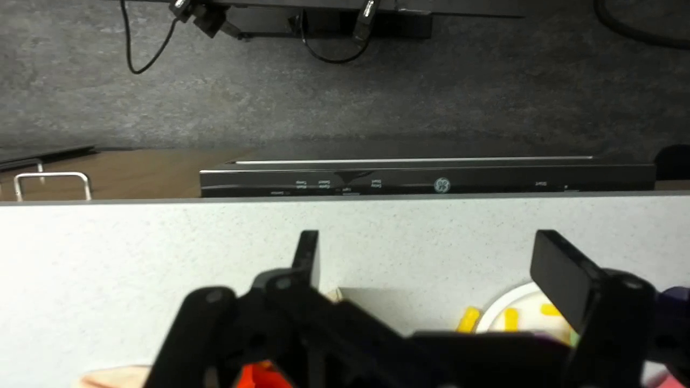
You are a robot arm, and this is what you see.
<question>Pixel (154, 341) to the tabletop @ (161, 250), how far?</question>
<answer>Approximately 5.0 inches.</answer>
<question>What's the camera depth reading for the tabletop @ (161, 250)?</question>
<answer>Approximately 18.9 inches.</answer>
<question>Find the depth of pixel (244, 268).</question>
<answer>Approximately 19.0 inches.</answer>
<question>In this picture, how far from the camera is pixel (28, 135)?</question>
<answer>Approximately 51.2 inches.</answer>
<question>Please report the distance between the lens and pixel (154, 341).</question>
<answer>Approximately 20.0 inches.</answer>
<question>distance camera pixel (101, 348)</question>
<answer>Approximately 20.2 inches.</answer>
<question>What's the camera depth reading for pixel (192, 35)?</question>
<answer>Approximately 47.7 inches.</answer>
